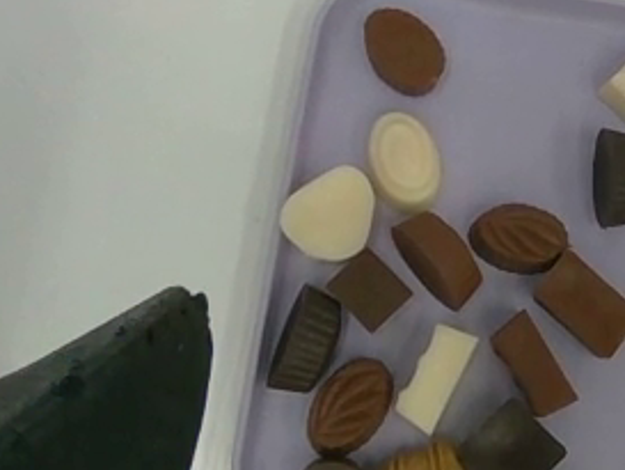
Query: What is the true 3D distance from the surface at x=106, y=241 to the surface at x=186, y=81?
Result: Approx. 2.6 inches.
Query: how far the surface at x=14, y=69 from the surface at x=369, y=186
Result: Approx. 5.5 inches.
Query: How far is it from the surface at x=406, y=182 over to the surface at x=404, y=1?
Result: Approx. 3.1 inches.
